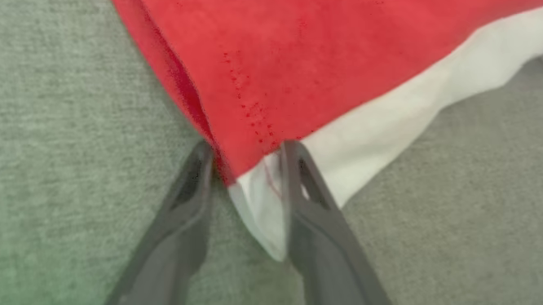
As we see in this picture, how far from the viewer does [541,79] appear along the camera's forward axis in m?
0.153

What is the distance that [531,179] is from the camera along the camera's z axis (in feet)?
0.455

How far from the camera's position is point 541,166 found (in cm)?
14.2

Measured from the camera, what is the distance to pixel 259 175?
3.69 inches

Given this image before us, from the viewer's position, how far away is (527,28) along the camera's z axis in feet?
0.435

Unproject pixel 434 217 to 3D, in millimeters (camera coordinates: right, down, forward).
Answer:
(47, 19, 118)

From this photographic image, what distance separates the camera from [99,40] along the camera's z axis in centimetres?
9.4

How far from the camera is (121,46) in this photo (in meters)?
0.096

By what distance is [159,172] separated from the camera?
91 millimetres

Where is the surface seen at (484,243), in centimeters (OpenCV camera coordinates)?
(6.4, 2.7, 12.3)

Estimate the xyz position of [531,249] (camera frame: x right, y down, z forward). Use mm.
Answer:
(82, 31, 130)

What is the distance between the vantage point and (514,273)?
12.4cm
